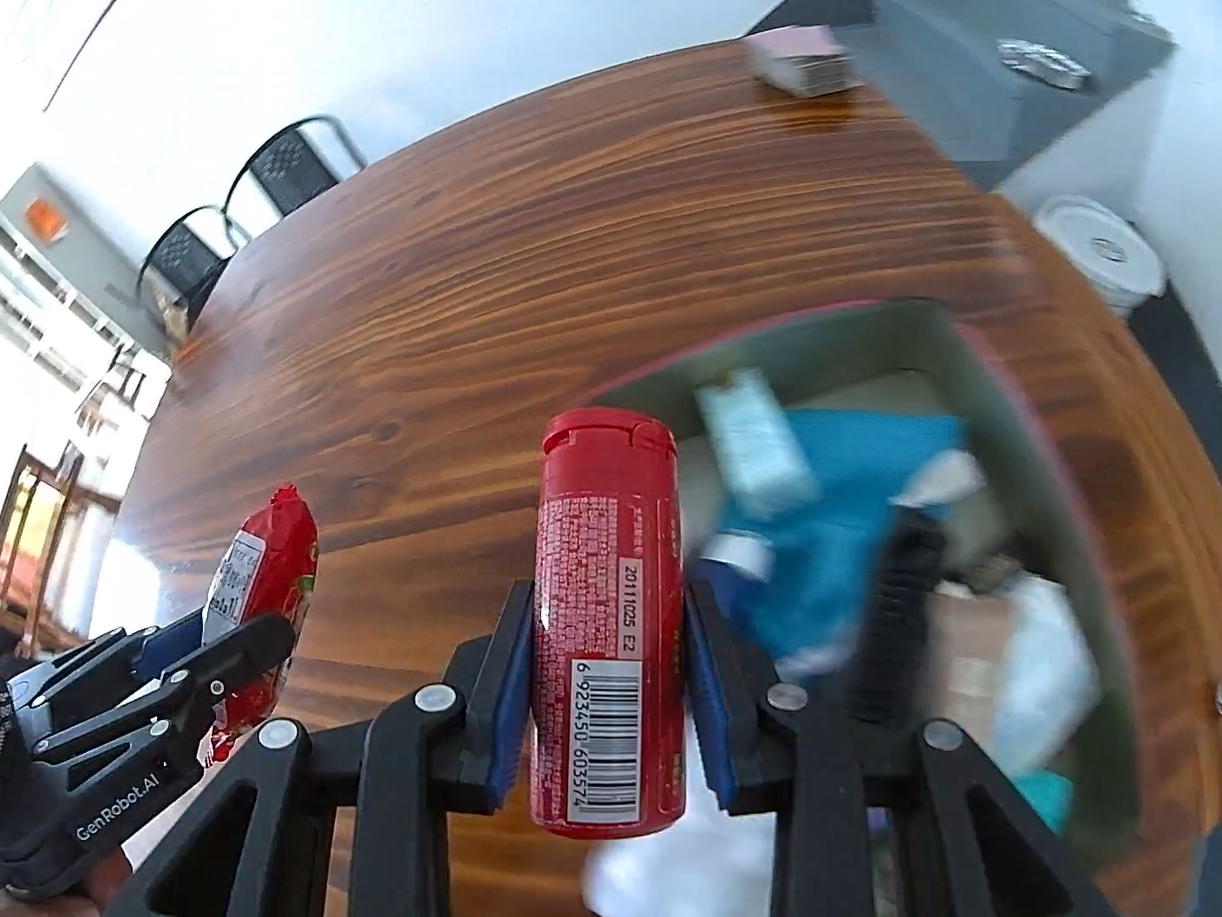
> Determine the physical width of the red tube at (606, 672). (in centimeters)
Probably around 2.8cm.
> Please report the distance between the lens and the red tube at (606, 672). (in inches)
It's about 3.6in away.
